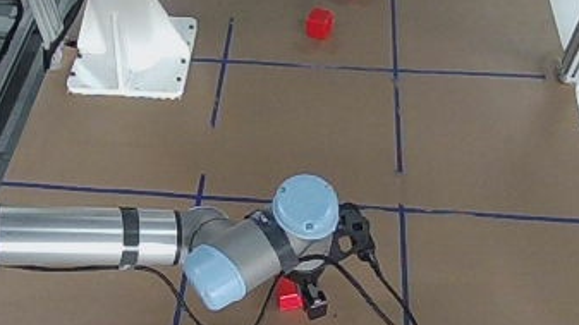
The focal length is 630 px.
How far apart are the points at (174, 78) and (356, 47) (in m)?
0.438
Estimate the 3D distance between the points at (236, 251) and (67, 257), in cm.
21.8
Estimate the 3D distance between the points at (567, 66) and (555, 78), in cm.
3.5
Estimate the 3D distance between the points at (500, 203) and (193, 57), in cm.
76.0
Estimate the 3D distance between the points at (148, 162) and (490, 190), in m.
0.695
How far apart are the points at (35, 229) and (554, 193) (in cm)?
98.2
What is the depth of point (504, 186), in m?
1.274
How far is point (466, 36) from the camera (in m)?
1.536
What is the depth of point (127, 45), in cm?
137.1
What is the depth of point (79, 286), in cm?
114.1
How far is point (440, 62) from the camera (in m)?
1.488
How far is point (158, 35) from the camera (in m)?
1.414
